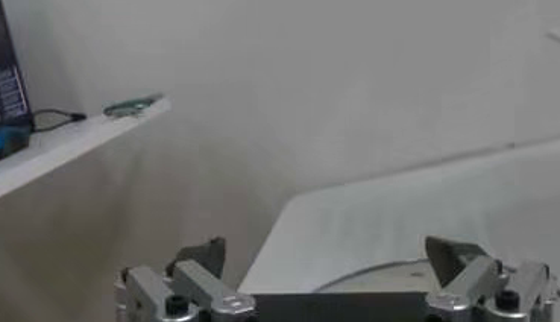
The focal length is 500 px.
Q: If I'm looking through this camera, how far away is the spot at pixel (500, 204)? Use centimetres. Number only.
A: 54.9
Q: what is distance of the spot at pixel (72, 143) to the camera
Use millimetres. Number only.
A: 509
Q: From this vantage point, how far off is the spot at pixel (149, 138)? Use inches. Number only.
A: 33.5
